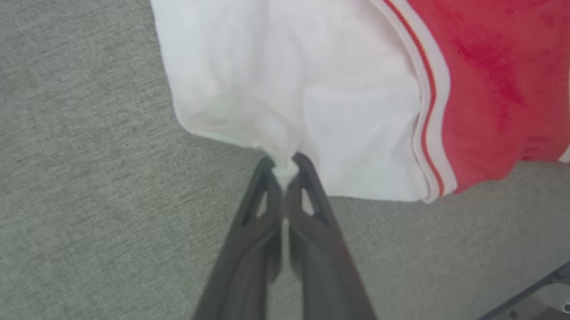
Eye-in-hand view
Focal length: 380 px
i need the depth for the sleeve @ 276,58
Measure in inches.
About 5.7 inches.
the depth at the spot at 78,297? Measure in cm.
Maybe 15.2 centimetres.
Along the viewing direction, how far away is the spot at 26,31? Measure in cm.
I'd say 15.0 centimetres.
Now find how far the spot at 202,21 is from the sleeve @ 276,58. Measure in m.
Close to 0.031 metres.
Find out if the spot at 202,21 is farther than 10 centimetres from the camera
yep
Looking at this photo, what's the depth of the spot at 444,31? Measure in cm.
I'd estimate 14.9 centimetres.
